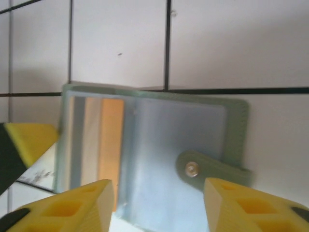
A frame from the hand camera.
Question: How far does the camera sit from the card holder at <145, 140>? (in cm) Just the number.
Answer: 14.7

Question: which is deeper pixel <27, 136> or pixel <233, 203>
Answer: pixel <27, 136>

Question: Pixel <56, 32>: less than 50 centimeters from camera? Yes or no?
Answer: Yes

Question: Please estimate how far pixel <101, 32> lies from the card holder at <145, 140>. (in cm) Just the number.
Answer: 10.1

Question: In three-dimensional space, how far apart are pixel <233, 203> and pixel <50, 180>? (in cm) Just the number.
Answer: 19.1

